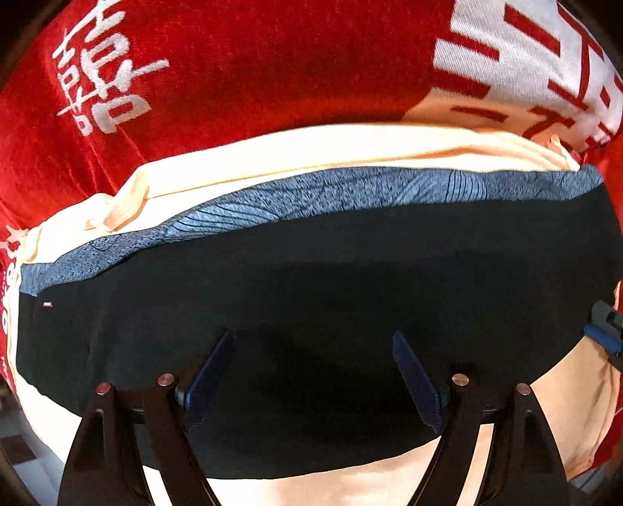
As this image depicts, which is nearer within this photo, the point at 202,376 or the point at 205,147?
the point at 202,376

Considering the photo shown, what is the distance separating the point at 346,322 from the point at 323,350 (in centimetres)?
2.2

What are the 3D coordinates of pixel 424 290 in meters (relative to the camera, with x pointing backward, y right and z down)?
(-0.143, 0.073, 0.017)

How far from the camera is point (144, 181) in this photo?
175 millimetres

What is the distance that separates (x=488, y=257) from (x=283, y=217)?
158mm

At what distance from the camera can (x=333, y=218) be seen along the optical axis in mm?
164

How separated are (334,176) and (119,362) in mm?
235

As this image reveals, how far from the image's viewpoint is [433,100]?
0.134m

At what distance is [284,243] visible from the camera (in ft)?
0.531

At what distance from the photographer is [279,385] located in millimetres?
129

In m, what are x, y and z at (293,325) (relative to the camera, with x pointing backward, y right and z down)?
(-0.143, -0.011, 0.037)

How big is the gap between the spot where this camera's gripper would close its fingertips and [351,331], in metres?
0.025

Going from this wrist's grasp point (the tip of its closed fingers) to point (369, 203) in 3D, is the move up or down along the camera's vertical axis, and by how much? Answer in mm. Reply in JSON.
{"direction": "up", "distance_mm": 78}

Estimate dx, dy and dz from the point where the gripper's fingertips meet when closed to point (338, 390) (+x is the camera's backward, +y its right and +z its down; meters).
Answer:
(0.006, 0.015, 0.038)

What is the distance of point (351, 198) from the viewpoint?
0.538 ft

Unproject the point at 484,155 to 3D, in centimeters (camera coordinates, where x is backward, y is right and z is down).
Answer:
(-15.7, 15.5, -9.8)

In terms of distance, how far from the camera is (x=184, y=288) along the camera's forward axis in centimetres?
16.1

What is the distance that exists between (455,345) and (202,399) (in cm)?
14.3

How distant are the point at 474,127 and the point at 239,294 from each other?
241 mm

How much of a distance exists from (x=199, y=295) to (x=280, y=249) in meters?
0.068

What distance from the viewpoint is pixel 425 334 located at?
0.132 metres

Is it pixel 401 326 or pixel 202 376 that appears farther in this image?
pixel 401 326

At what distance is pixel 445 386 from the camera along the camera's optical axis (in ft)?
0.224

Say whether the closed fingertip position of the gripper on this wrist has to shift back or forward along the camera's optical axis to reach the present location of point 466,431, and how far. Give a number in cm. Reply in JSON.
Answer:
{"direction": "back", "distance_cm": 8.3}
